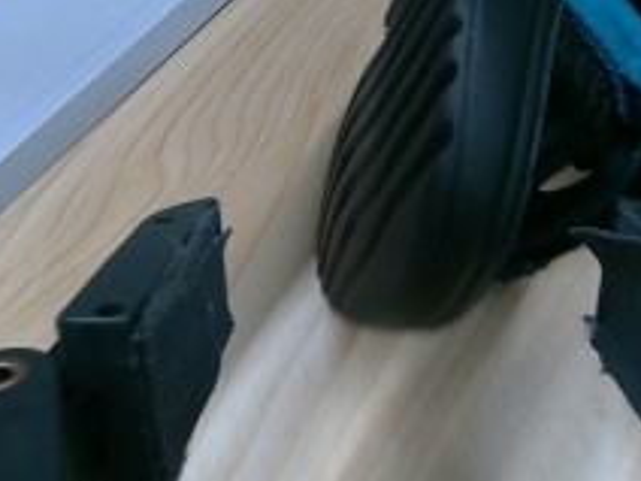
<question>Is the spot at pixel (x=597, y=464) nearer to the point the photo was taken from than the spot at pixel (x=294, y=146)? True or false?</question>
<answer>true</answer>
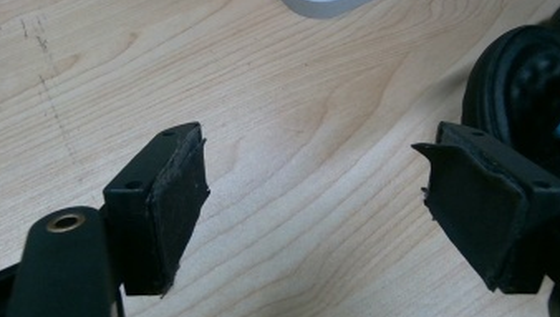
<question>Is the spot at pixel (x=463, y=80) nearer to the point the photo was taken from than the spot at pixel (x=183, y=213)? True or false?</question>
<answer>false</answer>
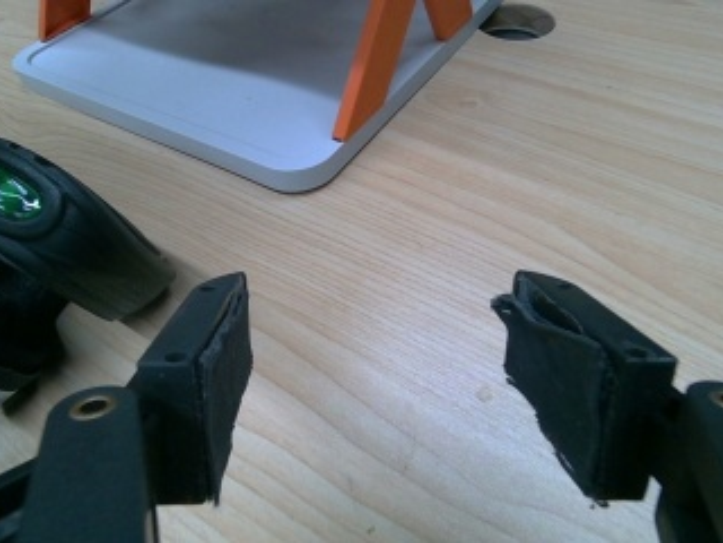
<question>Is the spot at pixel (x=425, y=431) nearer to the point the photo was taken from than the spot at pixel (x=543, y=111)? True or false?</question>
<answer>true</answer>
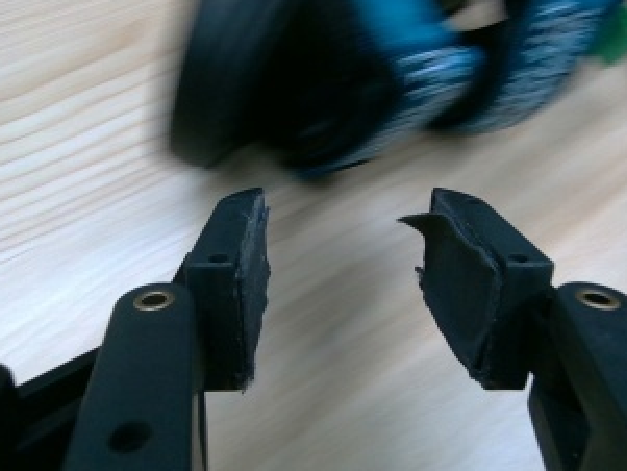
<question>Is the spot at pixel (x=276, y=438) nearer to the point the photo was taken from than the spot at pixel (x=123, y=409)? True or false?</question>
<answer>false</answer>
